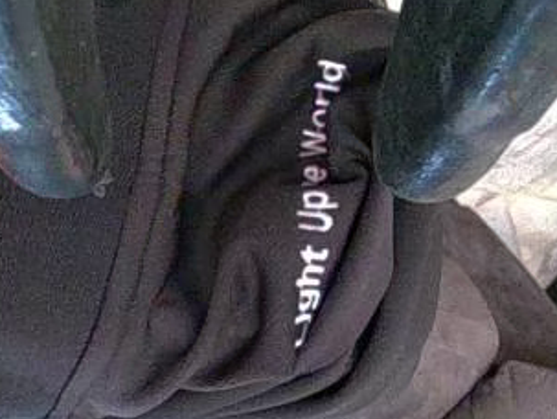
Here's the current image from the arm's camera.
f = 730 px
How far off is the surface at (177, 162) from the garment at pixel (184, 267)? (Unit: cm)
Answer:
From the garment at pixel (184, 267) to the surface at (177, 162) it is 2.8 centimetres.
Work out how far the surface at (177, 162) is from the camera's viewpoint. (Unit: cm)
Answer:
From the viewpoint of this photo, the surface at (177, 162) is 19.6 centimetres away.
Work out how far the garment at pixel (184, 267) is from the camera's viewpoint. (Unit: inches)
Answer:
Looking through the camera, the garment at pixel (184, 267) is about 7.6 inches away.
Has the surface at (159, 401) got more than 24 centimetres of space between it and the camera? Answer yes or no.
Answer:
no
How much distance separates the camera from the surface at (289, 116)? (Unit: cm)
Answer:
Measured from the camera, the surface at (289, 116) is 20.7 centimetres away.
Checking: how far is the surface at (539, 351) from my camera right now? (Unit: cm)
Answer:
Measured from the camera, the surface at (539, 351) is 103.8 centimetres away.
